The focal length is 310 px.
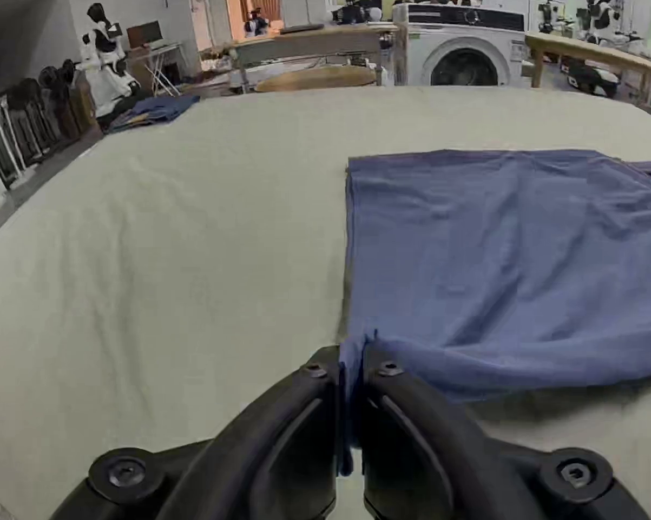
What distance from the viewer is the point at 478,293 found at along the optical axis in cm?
22.4

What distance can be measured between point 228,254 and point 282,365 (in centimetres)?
15.1

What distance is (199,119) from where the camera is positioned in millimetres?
739

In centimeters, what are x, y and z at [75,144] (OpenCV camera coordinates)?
(-324.7, -131.7, 292.2)

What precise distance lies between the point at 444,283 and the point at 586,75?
14.803 feet

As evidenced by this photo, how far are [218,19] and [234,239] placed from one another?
6.525 meters

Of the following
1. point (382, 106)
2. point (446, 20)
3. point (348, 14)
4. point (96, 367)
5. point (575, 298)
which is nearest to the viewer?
point (575, 298)

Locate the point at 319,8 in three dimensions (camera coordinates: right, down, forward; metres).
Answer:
(-0.196, -4.630, 4.423)

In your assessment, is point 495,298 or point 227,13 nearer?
point 495,298

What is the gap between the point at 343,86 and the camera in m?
1.378

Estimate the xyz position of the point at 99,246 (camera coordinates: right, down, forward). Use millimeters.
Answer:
(-321, -8, 367)

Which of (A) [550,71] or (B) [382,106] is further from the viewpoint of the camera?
(A) [550,71]

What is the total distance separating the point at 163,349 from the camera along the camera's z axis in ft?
0.826

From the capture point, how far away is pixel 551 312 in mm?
184

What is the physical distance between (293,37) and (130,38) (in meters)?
4.289

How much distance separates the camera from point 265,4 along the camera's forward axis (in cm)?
442.3

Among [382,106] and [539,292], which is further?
[382,106]

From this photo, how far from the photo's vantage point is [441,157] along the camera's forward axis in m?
0.420

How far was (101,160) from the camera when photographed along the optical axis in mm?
608

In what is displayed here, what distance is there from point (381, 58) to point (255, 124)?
1097mm

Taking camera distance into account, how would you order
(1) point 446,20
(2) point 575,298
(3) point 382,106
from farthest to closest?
(1) point 446,20
(3) point 382,106
(2) point 575,298

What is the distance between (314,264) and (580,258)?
0.254 meters

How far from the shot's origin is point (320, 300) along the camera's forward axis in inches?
10.97
